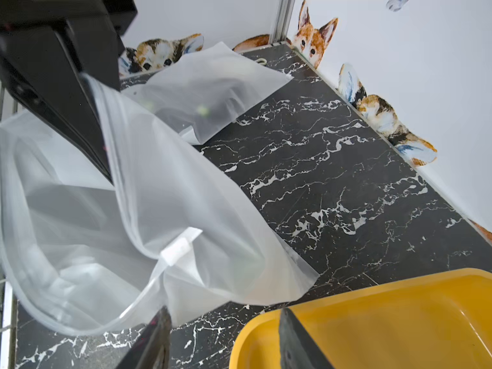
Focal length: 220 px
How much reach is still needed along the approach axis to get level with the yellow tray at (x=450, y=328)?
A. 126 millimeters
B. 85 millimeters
A
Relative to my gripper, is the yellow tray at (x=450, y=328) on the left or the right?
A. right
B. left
A
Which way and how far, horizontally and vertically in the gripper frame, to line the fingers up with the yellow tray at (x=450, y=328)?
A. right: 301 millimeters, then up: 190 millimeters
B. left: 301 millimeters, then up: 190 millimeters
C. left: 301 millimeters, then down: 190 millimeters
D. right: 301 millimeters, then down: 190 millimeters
D
